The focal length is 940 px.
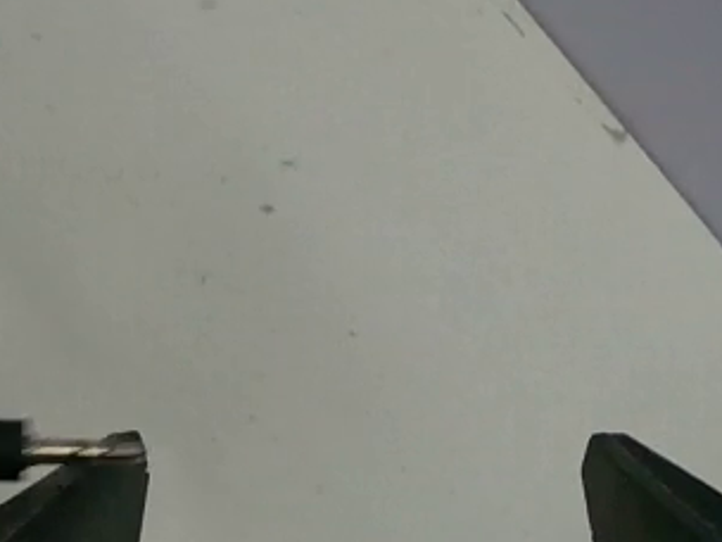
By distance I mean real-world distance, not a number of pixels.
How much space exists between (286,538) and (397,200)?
0.171 meters

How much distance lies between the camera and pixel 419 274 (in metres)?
0.456

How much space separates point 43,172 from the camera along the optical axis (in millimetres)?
405

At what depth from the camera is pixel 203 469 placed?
39.1cm

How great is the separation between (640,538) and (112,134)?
0.350 meters

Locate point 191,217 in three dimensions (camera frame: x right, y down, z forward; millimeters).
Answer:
(-76, -24, 423)

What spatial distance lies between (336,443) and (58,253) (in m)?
0.145

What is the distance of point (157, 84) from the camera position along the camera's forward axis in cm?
43.7

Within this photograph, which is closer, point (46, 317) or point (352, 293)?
point (46, 317)

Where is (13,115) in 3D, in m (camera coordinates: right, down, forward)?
(-0.151, -0.067, 0.408)

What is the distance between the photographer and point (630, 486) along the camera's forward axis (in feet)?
0.405

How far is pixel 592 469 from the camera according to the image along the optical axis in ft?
0.473

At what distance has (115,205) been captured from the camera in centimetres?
41.2

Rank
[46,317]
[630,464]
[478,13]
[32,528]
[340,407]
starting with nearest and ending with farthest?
[32,528] → [630,464] → [46,317] → [340,407] → [478,13]

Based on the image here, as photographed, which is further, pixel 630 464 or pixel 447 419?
pixel 447 419

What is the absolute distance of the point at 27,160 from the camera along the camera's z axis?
404 mm

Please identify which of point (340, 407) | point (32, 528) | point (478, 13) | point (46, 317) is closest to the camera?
point (32, 528)

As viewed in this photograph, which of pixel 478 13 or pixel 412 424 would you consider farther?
pixel 478 13

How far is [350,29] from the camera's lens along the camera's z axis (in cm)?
48.5

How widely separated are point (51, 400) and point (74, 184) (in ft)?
0.312

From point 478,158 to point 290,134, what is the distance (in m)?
0.102

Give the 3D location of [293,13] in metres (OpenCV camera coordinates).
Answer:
(-0.034, -0.130, 0.475)

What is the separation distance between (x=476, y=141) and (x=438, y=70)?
4.3 centimetres
